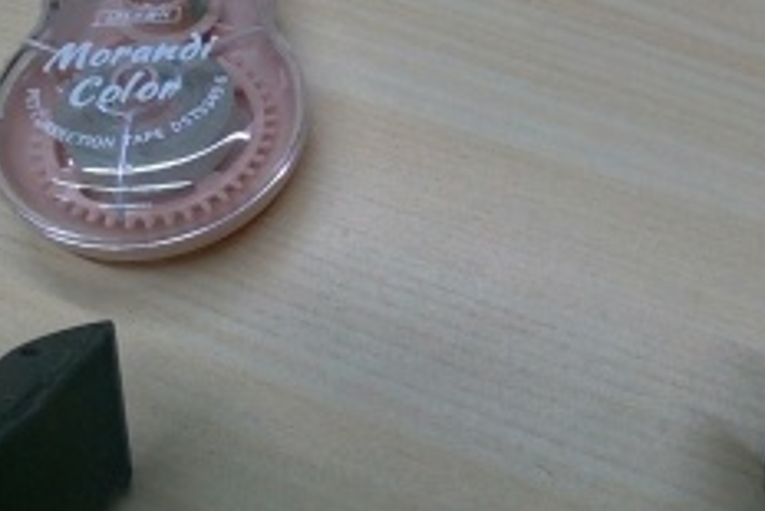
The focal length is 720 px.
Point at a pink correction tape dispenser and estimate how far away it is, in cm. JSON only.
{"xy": [146, 126], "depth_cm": 10.8}
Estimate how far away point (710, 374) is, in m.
0.107
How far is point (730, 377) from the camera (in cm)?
10.6
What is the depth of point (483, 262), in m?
0.115
